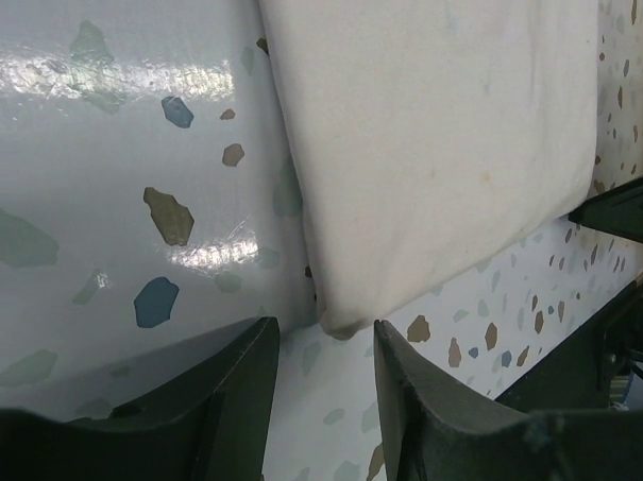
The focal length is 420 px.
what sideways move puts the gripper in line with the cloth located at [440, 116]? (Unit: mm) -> 47 mm to the right.
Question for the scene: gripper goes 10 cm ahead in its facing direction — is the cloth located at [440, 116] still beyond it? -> No.
